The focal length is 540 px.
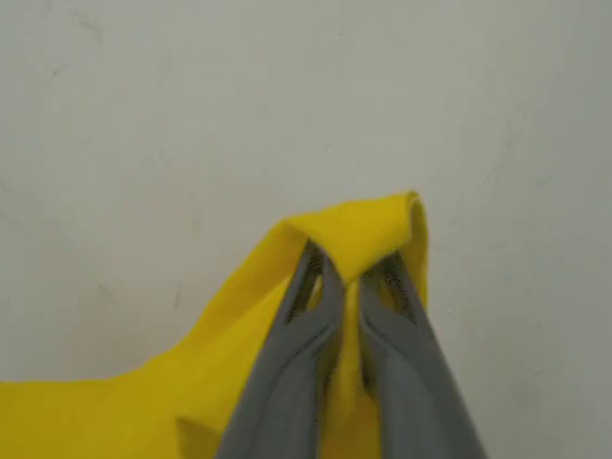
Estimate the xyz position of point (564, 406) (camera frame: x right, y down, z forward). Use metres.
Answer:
(0.209, 0.144, 0.432)

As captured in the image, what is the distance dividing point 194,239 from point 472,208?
0.207 meters

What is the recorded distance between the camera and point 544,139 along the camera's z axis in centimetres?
33.7

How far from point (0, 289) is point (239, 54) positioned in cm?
29.0

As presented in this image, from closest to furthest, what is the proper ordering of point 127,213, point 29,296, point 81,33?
point 81,33 → point 127,213 → point 29,296

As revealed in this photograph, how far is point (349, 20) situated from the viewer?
13.00 inches

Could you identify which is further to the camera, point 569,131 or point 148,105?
point 148,105

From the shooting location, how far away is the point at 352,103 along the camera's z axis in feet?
1.151

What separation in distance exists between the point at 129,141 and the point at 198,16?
0.103 metres

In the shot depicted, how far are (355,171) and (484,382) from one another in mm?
206

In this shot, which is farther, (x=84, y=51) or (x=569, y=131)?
(x=84, y=51)

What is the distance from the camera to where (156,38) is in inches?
14.09

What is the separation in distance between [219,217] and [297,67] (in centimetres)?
12.7

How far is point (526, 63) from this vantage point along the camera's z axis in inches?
12.58

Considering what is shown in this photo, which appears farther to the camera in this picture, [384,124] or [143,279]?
[143,279]

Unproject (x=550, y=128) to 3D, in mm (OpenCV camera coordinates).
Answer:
(160, -65, 333)

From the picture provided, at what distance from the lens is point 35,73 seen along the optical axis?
38.1 cm

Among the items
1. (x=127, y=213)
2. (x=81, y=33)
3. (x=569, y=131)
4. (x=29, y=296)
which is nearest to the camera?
(x=569, y=131)

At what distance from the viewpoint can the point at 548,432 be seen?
1.466 ft

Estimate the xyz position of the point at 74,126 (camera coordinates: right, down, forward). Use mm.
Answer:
(-166, -75, 392)

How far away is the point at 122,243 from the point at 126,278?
32 mm

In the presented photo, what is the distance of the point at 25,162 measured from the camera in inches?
16.13

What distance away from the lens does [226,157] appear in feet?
1.254
